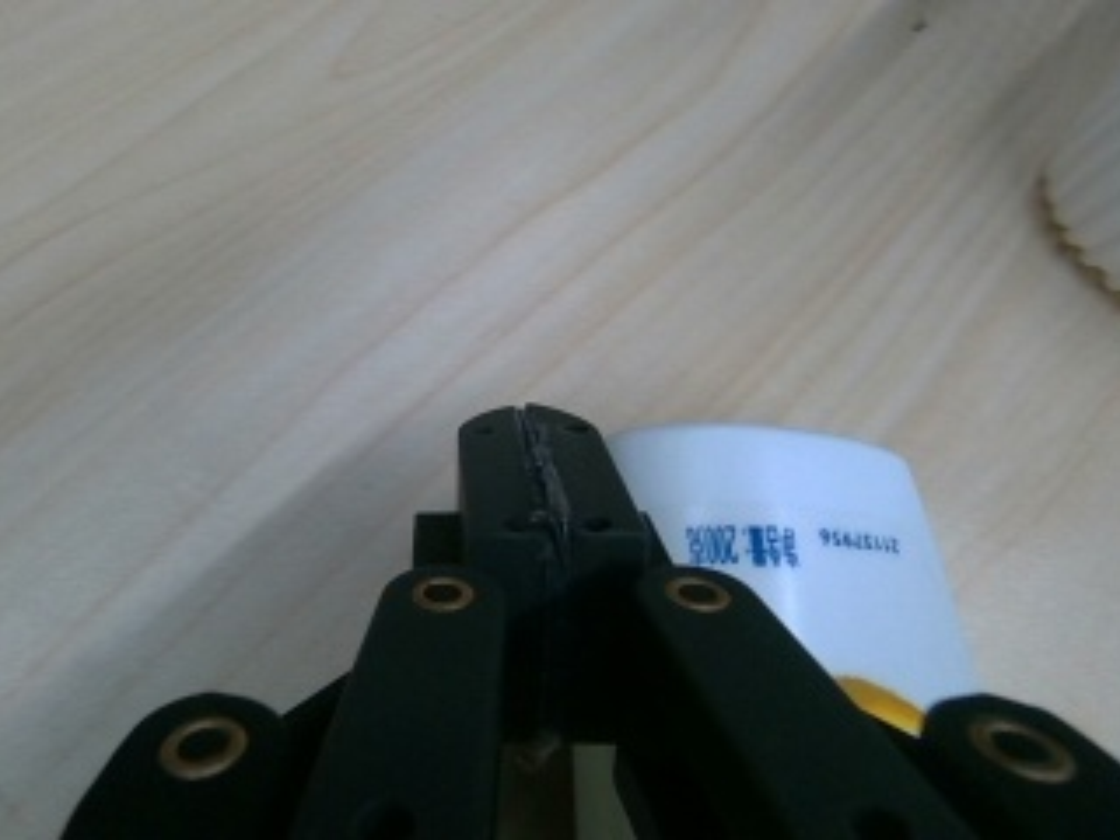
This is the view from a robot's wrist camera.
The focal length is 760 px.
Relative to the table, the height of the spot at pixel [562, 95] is 0cm.
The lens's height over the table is 12cm.
